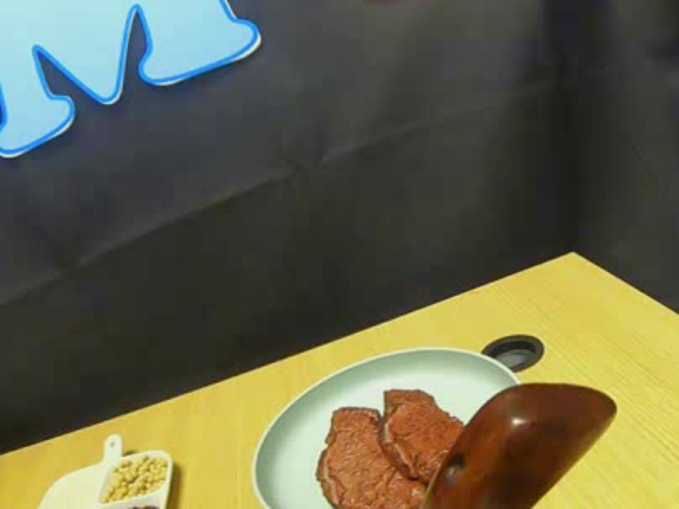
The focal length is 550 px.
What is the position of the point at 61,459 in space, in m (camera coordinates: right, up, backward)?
(-0.311, -0.234, -0.492)

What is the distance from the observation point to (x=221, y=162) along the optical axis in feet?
2.020

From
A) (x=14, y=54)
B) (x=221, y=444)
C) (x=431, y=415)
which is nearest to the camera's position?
(x=431, y=415)

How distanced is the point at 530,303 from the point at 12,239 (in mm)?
605

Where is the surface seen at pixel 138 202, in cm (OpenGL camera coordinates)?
(-23.9, 7.3, -61.1)

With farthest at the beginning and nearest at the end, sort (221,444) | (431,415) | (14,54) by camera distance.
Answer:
(14,54)
(221,444)
(431,415)

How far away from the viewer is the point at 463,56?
1.981ft

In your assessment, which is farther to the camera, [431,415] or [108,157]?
[108,157]

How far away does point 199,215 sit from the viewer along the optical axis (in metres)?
0.624

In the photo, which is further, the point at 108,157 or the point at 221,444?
the point at 108,157

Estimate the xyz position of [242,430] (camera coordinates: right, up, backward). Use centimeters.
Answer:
(-8.8, -16.9, -44.4)

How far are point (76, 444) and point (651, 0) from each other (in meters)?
0.918

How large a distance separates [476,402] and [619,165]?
442 mm

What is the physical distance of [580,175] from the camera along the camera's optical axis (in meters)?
0.634

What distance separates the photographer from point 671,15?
54.8 centimetres

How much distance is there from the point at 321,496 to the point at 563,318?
26.5cm

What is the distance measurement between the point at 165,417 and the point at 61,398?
234 millimetres

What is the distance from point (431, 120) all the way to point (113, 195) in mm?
386

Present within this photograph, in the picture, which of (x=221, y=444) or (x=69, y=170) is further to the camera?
(x=69, y=170)

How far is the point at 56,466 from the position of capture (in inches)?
19.02

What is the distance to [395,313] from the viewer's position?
663 millimetres

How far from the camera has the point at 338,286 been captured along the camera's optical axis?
0.654 metres

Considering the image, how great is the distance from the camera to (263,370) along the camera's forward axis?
0.541m
